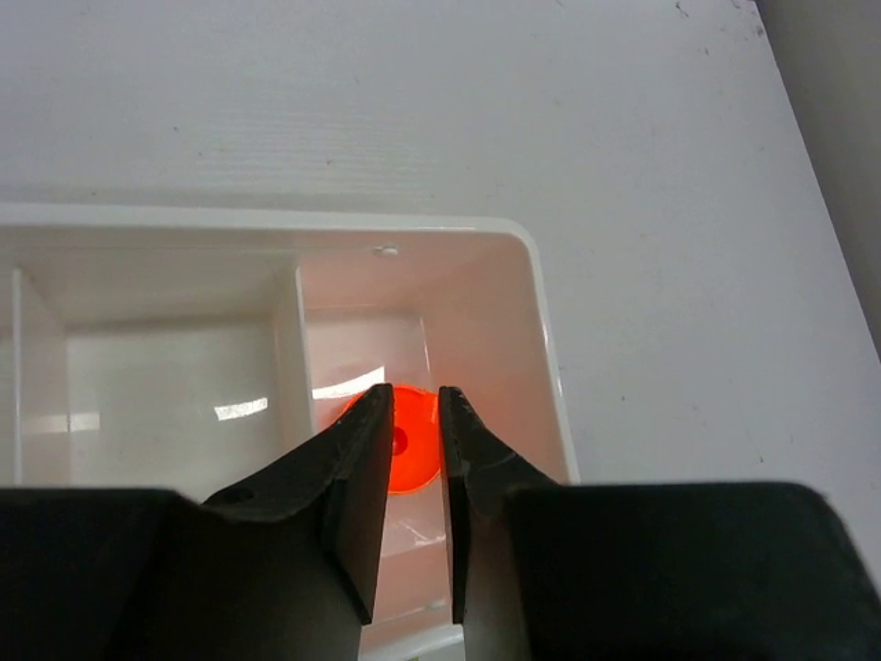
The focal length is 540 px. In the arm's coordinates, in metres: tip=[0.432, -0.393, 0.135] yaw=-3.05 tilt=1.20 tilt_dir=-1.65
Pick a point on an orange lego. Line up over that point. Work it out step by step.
Orange lego: at (413, 455)
Going straight down, the gripper lands at: (331, 437)
Offset right in the image ≈ 0.027 m
Offset up in the image ≈ -0.011 m
Image right, in the arm's axes = (cos(yaw), sin(yaw)) = (cos(-3.05), sin(-3.05)) = (-0.996, -0.091)
Image up, in the arm's axes = (-sin(yaw), cos(yaw)) = (0.091, -0.996)
Move = offset right · image right + offset up · image up = 0.027 · (-0.996, -0.091) + (-0.011) · (0.091, -0.996) = (-0.028, 0.008) m
Target = tip + move = (0.432, -0.393) + (-0.028, 0.008) = (0.404, -0.385) m
Length of the move = √((-0.028)² + 0.008²) = 0.029 m
Lined up before the move (within 0.02 m)? 0.029 ≥ 0.02, so no
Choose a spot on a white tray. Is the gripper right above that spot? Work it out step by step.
White tray: at (541, 333)
Going straight down, the gripper lands at: (331, 437)
Offset right in the image ≈ 0.059 m
Offset up in the image ≈ 0.032 m
Image right, in the arm's axes = (cos(yaw), sin(yaw)) = (cos(-3.05), sin(-3.05)) = (-0.996, -0.091)
Image up, in the arm's axes = (-sin(yaw), cos(yaw)) = (0.091, -0.996)
Move = offset right · image right + offset up · image up = 0.059 · (-0.996, -0.091) + 0.032 · (0.091, -0.996) = (-0.056, -0.037) m
Target = tip + move = (0.432, -0.393) + (-0.056, -0.037) = (0.376, -0.430) m
Length of the move = √((-0.056)² + (-0.037)²) = 0.067 m
Lined up (within 0.02 m)? 0.067 ≥ 0.02, so no
